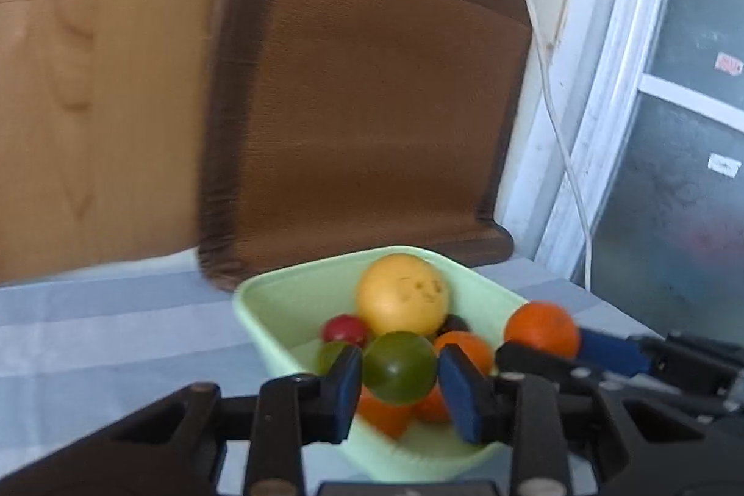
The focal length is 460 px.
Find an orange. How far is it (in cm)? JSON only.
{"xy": [540, 324], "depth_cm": 19.8}
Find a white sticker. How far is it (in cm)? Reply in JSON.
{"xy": [719, 165], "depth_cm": 42.6}
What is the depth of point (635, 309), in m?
0.540
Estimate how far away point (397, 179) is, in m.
0.472
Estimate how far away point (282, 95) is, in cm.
34.7
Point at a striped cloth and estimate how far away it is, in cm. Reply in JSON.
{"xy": [65, 352], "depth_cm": 22.7}
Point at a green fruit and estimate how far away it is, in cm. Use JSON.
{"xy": [400, 360], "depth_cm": 16.1}
